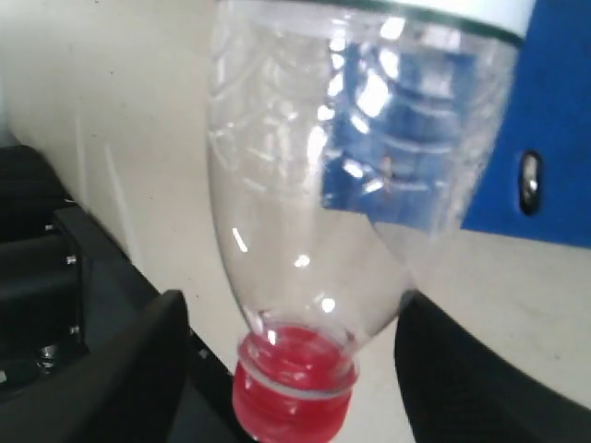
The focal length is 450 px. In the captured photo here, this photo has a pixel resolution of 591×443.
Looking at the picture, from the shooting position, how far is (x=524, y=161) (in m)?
0.110

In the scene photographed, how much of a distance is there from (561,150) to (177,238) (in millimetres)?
253

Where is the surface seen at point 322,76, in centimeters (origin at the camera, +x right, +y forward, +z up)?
(1.1, 17.6, 4.9)

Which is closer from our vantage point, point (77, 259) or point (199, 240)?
point (199, 240)

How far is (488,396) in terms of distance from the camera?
0.238 feet

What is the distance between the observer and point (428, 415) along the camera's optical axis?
98 millimetres

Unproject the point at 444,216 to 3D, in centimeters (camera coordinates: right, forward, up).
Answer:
(4.9, 14.7, -0.5)

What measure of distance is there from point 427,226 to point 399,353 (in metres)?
0.050

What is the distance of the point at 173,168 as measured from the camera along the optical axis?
0.300 meters

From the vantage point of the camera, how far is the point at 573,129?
0.101m

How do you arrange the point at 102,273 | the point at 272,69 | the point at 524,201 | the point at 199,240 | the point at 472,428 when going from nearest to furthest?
the point at 472,428, the point at 524,201, the point at 272,69, the point at 199,240, the point at 102,273

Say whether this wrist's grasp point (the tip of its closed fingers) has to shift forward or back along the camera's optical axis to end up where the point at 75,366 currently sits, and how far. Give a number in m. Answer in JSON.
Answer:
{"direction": "back", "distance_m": 0.039}

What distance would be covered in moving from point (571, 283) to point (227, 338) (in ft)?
0.657

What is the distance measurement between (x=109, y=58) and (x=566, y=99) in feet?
1.123

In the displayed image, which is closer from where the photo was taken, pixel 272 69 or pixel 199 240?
pixel 272 69

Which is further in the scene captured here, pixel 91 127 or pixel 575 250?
pixel 91 127

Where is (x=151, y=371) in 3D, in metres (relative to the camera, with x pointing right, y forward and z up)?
(-0.028, 0.092, -0.034)

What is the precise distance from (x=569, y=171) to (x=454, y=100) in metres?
0.045

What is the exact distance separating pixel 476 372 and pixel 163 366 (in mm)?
63

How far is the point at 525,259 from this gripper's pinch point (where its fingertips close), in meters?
0.069

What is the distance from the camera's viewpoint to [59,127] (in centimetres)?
50.8

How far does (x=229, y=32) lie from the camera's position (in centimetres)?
22.5

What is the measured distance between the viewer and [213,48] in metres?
0.239

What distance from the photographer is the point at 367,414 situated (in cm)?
19.1

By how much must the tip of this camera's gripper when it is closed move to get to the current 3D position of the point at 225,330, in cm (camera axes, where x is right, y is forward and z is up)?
(-4.1, 15.6, -4.6)

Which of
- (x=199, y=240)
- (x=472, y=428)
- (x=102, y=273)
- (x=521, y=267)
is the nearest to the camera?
(x=472, y=428)

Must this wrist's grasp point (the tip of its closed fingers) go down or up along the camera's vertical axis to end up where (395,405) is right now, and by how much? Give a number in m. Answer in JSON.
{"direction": "down", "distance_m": 0.047}
